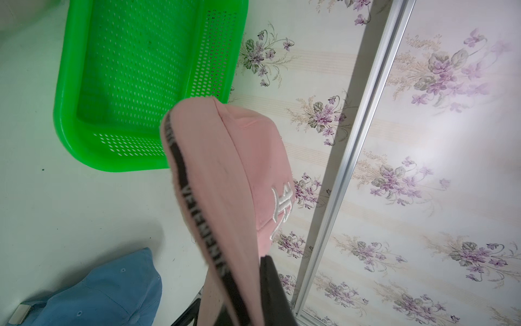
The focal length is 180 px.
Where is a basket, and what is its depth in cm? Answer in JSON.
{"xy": [149, 53], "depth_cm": 32.6}
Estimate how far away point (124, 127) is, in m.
0.32
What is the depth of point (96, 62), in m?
0.27
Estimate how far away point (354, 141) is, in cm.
38.0
